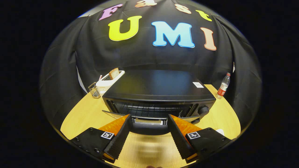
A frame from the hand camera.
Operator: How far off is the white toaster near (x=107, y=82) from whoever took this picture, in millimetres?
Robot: 320mm
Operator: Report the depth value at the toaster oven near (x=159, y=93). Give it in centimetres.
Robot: 19.9cm
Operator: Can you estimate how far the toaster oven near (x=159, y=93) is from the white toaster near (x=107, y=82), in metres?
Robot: 0.260m
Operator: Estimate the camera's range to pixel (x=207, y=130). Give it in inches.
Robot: 2.4in
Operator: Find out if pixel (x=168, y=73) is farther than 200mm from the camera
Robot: Yes
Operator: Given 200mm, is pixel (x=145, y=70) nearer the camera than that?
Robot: No
